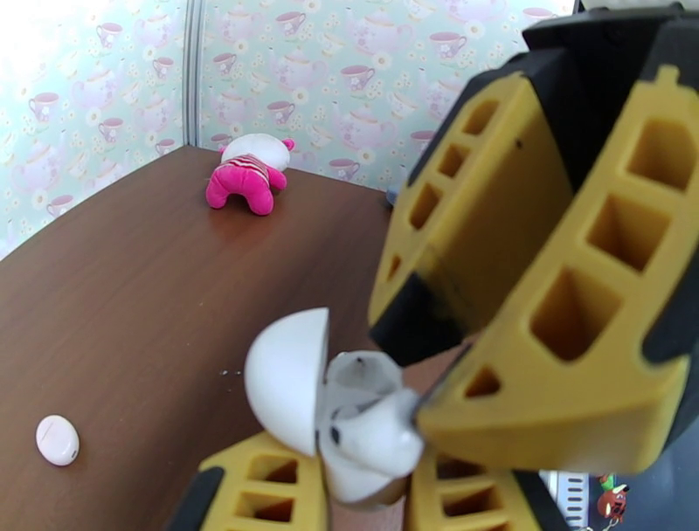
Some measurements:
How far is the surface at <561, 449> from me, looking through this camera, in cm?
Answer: roughly 3.6 cm
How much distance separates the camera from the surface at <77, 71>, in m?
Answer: roughly 0.448 m
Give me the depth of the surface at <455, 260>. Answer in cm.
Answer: roughly 7.1 cm
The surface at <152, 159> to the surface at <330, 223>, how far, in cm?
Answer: roughly 50.1 cm
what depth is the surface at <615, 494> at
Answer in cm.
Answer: roughly 19.7 cm
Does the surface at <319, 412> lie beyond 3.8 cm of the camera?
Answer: yes
